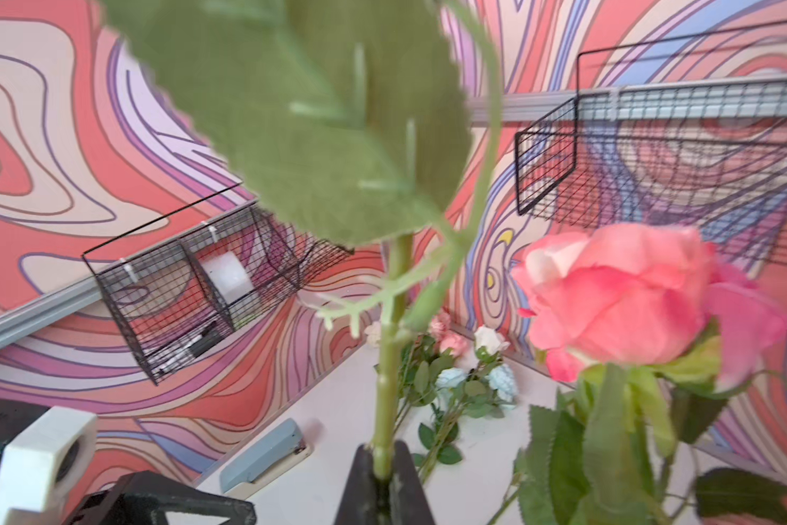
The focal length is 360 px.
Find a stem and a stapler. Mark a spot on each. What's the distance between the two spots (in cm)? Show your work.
Stem: at (388, 393), depth ≈ 8.0 cm
Stapler: at (282, 449), depth ≈ 60.3 cm
Offset in the image plane ≈ 31.8 cm
Depth offset = 60.3 − 8.0 = 52.3 cm
Distance = √(offset in the image plane² + depth offset²) = √(31.8² + 52.3²) = 61.2 cm
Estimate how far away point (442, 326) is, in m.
0.730
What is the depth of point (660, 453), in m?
0.145
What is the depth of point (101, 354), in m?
0.555
